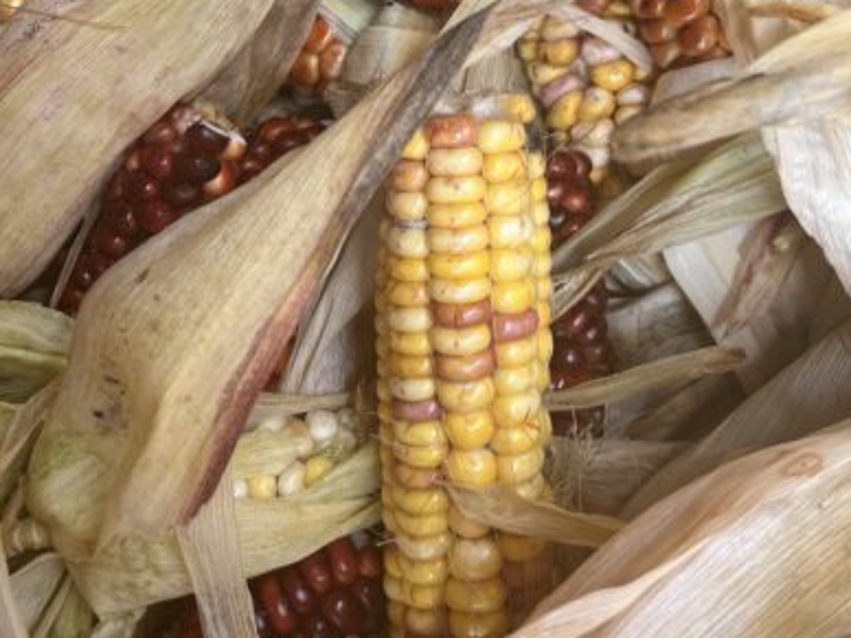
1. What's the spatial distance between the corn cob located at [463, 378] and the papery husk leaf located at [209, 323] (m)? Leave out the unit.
0.064
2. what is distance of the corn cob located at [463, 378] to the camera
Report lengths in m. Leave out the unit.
0.529
